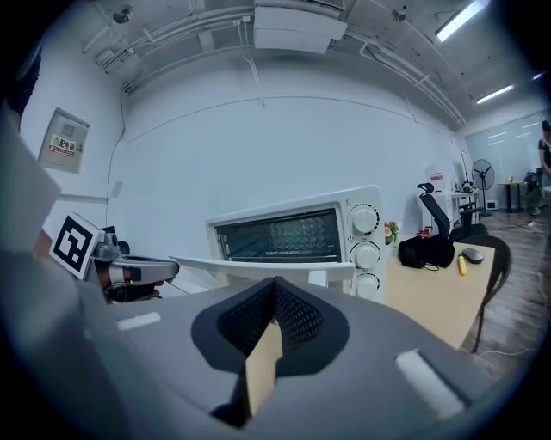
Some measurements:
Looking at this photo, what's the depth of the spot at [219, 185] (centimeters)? ~100.2 cm.
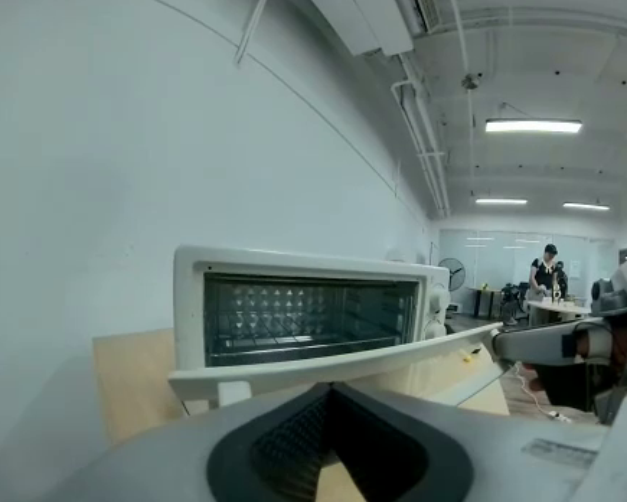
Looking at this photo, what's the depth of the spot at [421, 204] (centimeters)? ~455.5 cm.
